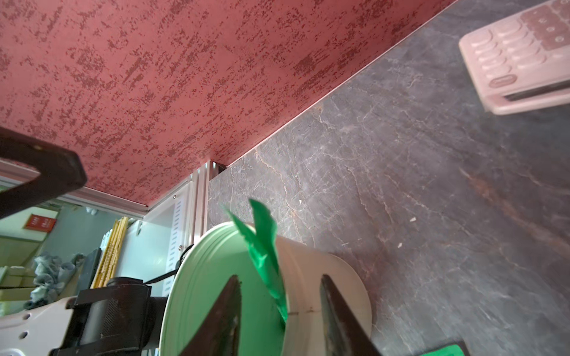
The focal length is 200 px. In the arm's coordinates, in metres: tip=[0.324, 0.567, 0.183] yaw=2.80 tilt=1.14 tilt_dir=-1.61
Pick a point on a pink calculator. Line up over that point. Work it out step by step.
Pink calculator: at (515, 53)
Spot straight below the gripper: (290, 289)
Error right in the image ≈ 0.194 m
Error up in the image ≈ 0.192 m
Image right, in the arm's axes = (cos(yaw), sin(yaw)) = (cos(2.80), sin(2.80)) = (-0.942, 0.335)
Image up, in the arm's axes = (-sin(yaw), cos(yaw)) = (-0.335, -0.942)
Move = error right × image right + error up × image up = 0.194 × (-0.942, 0.335) + 0.192 × (-0.335, -0.942) = (-0.247, -0.116) m
Goal = tip + move = (0.324, 0.567) + (-0.247, -0.116) = (0.077, 0.451) m
Length of the move = √((-0.247)² + (-0.116)²) = 0.273 m
Lined up to begin with (within 0.02 m)? 0.273 ≥ 0.02, so no
